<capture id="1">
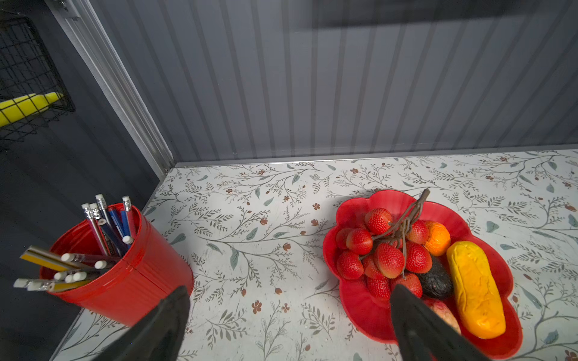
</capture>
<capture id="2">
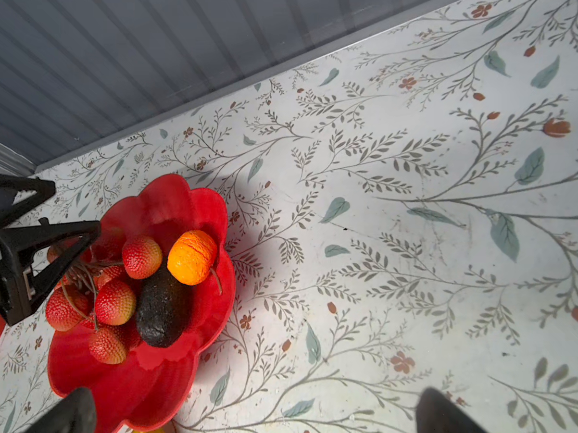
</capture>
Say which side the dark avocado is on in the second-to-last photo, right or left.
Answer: right
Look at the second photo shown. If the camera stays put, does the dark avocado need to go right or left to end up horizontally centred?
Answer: right
